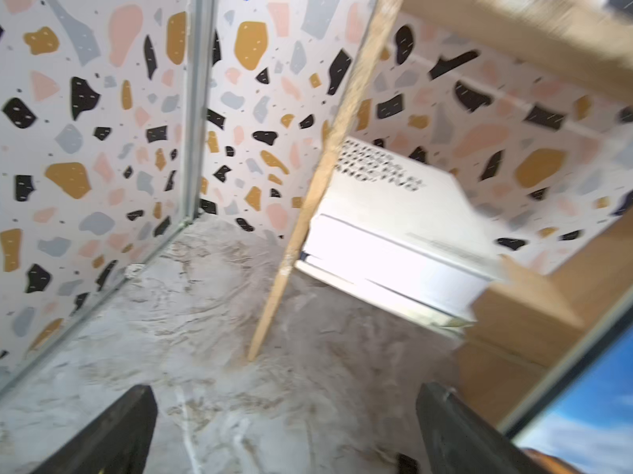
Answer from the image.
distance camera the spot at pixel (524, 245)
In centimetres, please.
Estimated at 53.2 cm.
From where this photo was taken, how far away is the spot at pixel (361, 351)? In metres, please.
Approximately 0.476 m.
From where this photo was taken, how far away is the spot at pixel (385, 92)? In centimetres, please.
Roughly 45.7 cm.
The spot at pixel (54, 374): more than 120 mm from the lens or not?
yes
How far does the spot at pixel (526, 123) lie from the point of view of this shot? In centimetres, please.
Depth: 44.0 cm.
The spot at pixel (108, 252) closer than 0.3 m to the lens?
no
